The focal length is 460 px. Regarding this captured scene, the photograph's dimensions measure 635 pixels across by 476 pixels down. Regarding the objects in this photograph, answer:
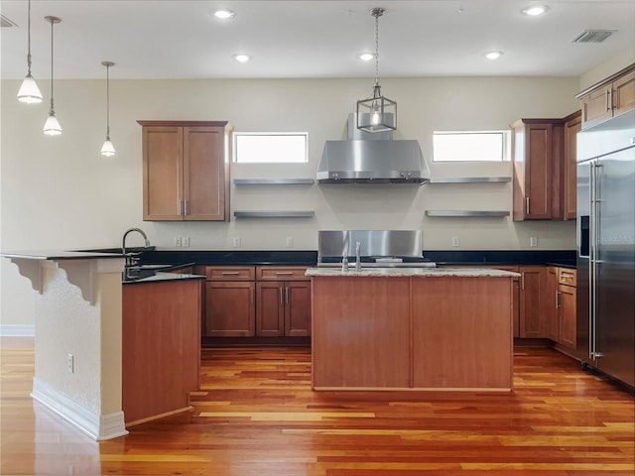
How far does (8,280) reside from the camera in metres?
5.43

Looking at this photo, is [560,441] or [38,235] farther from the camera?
[38,235]

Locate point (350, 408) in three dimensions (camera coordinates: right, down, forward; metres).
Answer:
(0.22, 1.14, 3.10)

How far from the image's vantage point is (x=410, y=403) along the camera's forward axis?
125 inches

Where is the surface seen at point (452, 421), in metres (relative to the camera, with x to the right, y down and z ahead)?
(0.84, 1.14, 2.86)

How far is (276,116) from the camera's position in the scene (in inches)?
214

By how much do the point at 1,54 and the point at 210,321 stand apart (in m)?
3.42

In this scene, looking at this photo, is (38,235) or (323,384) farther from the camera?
(38,235)

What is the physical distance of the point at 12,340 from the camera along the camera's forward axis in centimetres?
514

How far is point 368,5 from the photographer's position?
363 centimetres

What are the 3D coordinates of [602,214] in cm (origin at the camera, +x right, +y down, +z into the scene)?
(224, -18, 362)

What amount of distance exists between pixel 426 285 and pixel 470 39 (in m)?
2.45

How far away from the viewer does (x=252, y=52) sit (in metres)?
4.59

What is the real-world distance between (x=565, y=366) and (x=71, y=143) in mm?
5752

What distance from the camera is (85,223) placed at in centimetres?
545

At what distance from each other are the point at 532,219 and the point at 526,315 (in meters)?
1.07

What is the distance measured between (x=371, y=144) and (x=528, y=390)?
2881mm

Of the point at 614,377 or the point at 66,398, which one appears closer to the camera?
the point at 66,398

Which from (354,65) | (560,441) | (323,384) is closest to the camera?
(560,441)

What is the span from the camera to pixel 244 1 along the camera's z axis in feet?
11.7

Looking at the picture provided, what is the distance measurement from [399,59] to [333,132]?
3.58 ft

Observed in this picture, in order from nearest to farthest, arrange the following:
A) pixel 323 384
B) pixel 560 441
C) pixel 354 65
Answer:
1. pixel 560 441
2. pixel 323 384
3. pixel 354 65

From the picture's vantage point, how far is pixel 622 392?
345 centimetres
